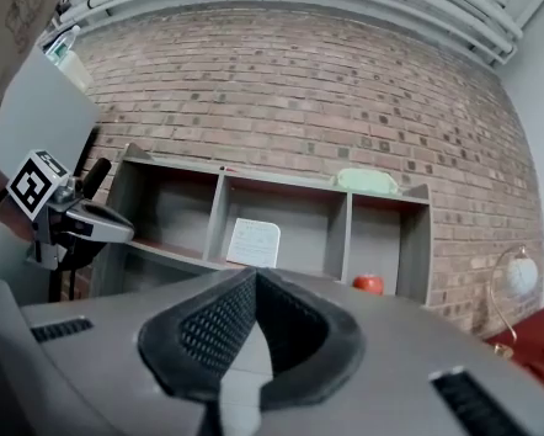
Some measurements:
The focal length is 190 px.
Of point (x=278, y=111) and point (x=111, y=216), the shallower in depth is point (x=111, y=216).
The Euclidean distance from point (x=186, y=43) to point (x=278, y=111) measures 0.689 m.
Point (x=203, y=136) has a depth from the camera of 0.584 m.
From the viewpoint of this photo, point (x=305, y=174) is 0.579 m away.
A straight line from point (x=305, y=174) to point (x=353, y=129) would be 0.258 m long.
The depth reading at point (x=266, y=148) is 0.584 m.
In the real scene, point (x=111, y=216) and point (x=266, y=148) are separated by 0.481 m, point to point.
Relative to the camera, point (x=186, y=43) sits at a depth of 0.636 m.
